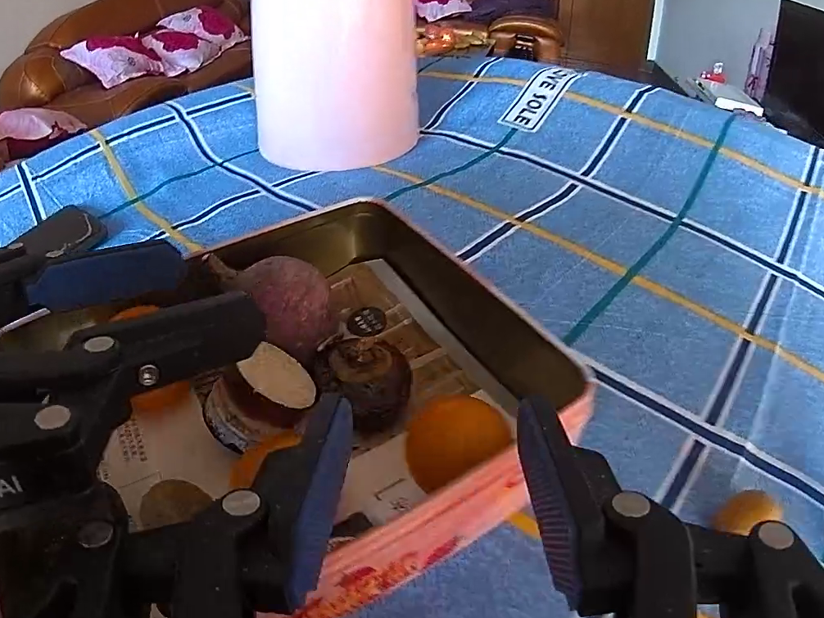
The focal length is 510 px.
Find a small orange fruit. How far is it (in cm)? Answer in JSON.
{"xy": [455, 435], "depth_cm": 15.0}
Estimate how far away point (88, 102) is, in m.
1.543
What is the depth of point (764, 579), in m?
0.050
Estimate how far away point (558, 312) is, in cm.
24.4
